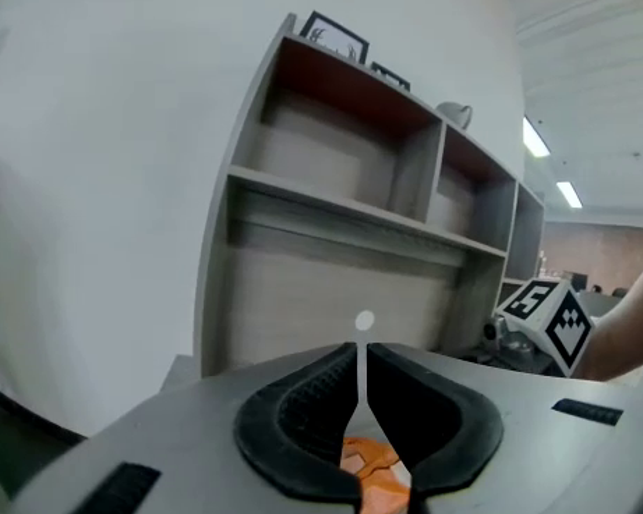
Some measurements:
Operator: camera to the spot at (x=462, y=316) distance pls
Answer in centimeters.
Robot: 51.3 centimeters
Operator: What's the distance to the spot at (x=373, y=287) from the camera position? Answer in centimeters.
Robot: 45.8 centimeters
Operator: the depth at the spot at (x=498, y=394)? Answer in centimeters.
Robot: 4.5 centimeters
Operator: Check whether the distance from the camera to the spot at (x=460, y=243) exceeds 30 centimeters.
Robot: Yes
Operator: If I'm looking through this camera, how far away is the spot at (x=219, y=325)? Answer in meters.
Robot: 0.371 meters
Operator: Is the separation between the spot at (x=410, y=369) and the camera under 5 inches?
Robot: Yes
